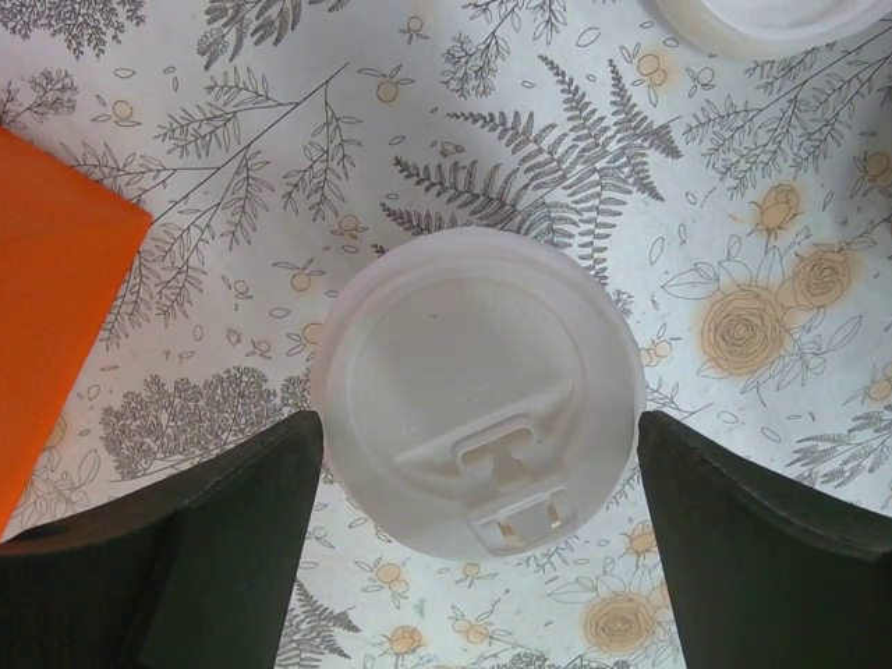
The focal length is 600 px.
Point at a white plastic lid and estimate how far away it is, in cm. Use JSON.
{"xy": [478, 389], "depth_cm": 14.8}
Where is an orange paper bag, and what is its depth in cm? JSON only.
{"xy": [18, 237], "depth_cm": 17.9}
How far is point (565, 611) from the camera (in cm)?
32.2
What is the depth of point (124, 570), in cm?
6.8
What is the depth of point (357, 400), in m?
0.15
